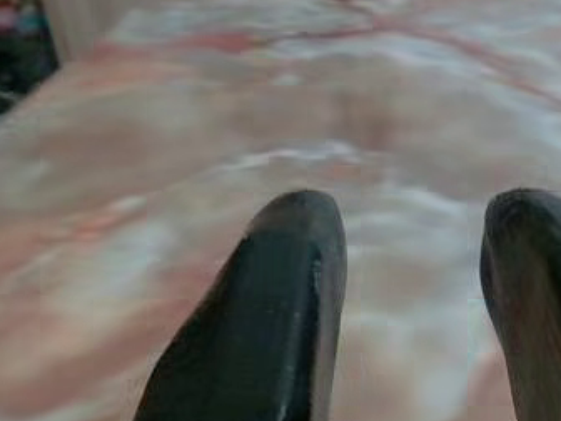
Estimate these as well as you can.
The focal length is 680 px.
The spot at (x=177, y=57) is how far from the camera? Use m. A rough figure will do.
Somewhere near 0.47 m.

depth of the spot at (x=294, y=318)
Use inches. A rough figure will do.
Depth: 3 in.

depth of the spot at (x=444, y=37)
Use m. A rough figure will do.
Roughly 0.47 m from the viewpoint.

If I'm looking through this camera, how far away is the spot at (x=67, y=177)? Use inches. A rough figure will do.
About 13 in.

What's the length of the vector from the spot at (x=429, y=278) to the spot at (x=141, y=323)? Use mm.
Estimated: 104 mm.

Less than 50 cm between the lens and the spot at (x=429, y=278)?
yes

